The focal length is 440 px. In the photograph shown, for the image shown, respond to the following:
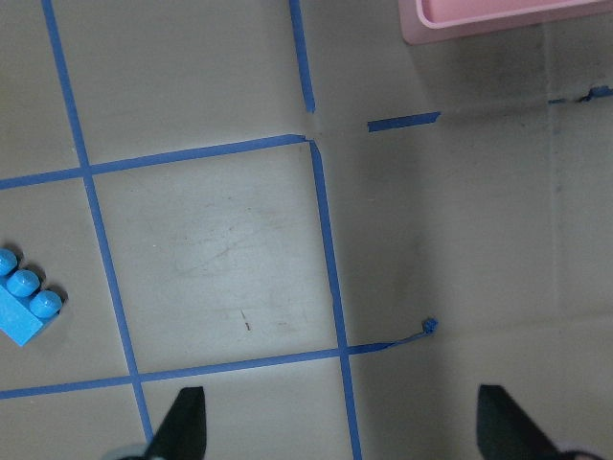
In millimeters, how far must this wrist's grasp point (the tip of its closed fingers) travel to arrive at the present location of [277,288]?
326

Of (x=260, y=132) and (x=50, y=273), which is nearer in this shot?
(x=260, y=132)

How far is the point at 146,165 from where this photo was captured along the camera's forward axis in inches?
18.04

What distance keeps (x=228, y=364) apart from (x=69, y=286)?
0.197 m

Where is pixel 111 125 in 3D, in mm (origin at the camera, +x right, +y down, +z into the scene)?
(-200, -108, 450)

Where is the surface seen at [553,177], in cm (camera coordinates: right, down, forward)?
(24.5, -5.4, 44.6)

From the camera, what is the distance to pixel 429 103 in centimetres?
43.5

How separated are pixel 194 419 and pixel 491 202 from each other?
0.399 metres

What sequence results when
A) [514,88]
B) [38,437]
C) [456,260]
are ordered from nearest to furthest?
[514,88]
[456,260]
[38,437]

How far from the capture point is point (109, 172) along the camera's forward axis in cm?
46.1

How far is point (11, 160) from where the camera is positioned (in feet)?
1.516

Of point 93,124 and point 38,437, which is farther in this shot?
point 38,437

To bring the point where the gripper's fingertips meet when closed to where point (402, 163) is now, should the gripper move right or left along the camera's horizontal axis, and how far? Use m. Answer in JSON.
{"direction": "right", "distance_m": 0.082}

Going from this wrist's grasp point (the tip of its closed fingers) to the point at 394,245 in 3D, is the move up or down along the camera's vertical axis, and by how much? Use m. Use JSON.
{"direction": "up", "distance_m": 0.043}

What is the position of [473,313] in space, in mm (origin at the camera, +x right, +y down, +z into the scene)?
(178, 89, 481)

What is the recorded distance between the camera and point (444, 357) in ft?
1.618

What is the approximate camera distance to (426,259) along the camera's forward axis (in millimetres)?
469

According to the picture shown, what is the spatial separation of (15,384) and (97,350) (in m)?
0.114

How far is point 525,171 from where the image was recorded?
445 mm

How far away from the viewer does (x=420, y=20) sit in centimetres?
37.3

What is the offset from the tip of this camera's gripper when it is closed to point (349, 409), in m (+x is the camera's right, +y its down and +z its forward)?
(0.034, 0.147, 0.351)

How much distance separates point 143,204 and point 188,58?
155mm

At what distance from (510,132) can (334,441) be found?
1.286 ft

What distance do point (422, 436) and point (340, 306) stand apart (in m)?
0.188

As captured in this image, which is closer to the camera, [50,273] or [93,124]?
[93,124]

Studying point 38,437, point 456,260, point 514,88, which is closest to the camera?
point 514,88

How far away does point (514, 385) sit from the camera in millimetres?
498
